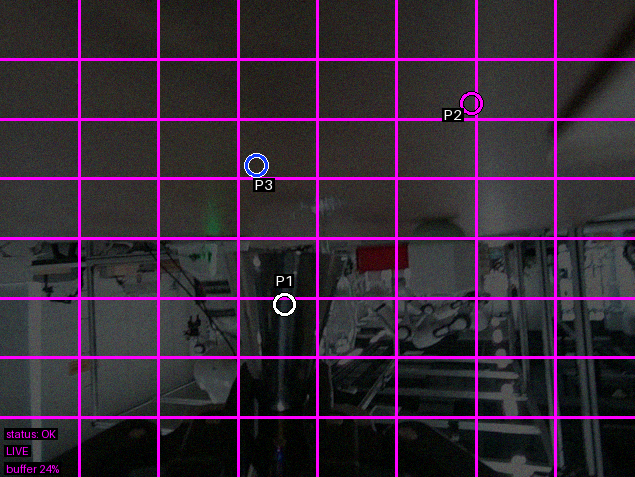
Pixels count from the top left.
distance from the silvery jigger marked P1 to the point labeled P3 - 234 millimetres.
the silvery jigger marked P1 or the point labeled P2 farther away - The point labeled P2.
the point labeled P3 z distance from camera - 341 millimetres.
